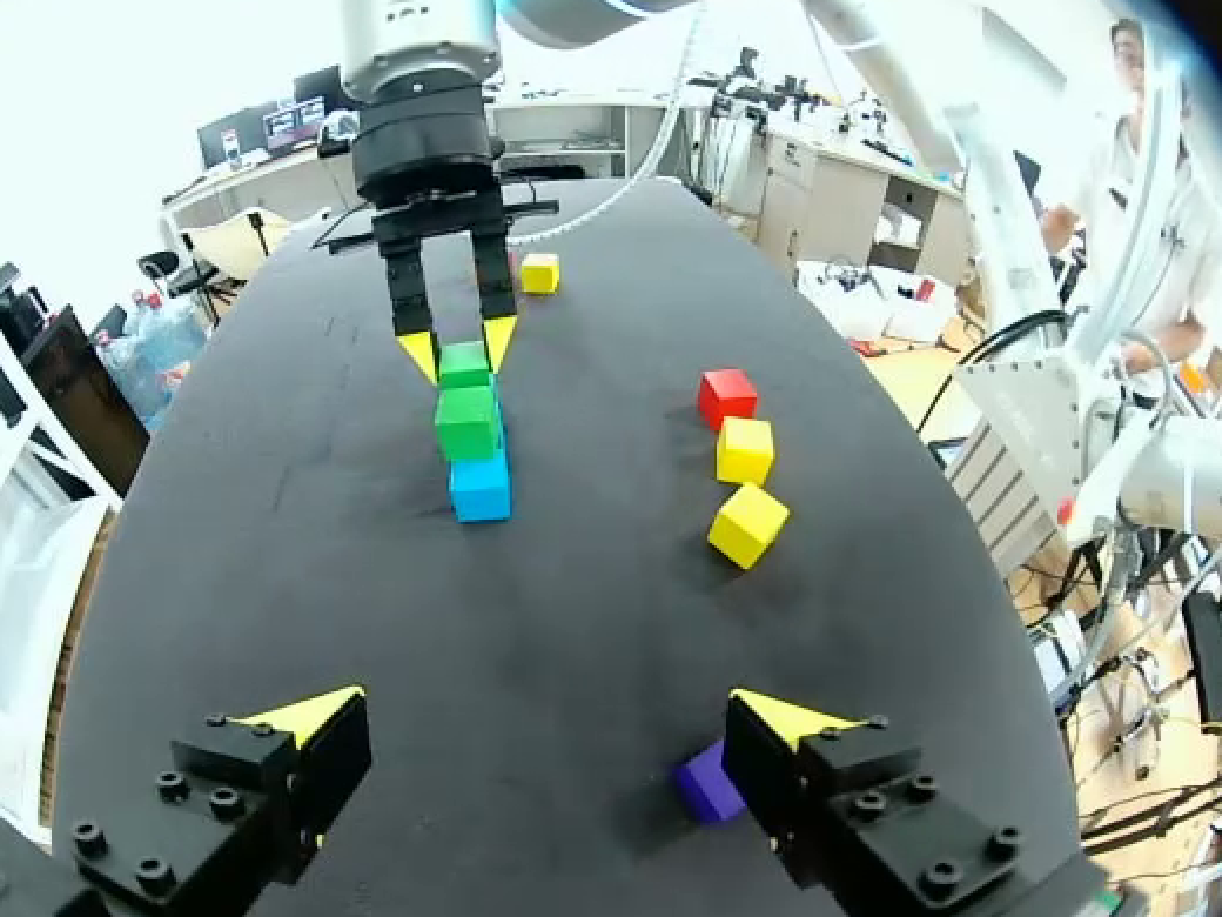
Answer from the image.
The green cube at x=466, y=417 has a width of 3.4 cm.
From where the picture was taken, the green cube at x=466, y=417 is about 25.8 cm away.
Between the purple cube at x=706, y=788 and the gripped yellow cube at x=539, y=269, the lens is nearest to the purple cube.
